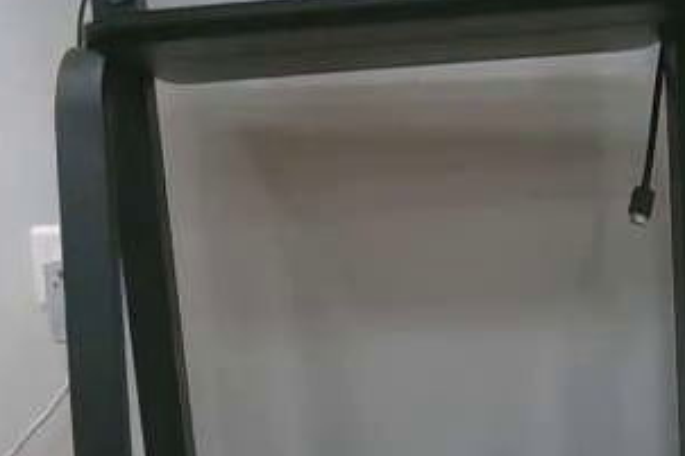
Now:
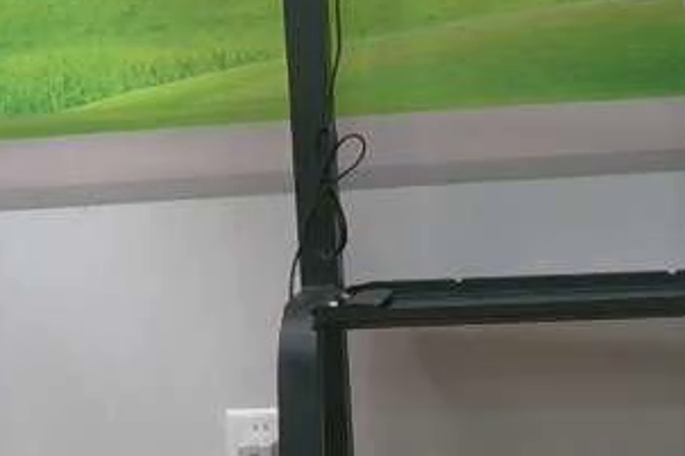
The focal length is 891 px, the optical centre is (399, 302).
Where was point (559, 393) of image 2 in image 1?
[409, 193]
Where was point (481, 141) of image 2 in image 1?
out of view
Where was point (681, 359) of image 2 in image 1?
[541, 149]
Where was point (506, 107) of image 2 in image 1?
out of view
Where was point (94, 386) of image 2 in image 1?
out of view
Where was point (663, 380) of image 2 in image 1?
[523, 173]
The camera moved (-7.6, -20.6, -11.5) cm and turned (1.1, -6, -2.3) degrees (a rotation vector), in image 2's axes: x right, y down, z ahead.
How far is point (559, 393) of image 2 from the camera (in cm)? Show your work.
Match in image 1: (409, 193)
Lens distortion: small
Without the rotation = (409, 193) rotated by (-1.1, 6, 2.3) degrees = (507, 212)
Parallax in y = 212 - 393 = -181 px
Pixels from centre = 212 - 302 = -90 px
Depth = (focal length × move down - pixels from centre × move ahead) / parallax = (891 × (-20.6) - (-90) × (-11.5)) / (-181) = (-18354.6 - 1035) / (-181) = -19389.6 / (-181) = 107.1 cm
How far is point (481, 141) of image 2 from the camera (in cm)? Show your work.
Match in image 1: out of view, so can't triangulate
Depth ≈ 103.8 cm
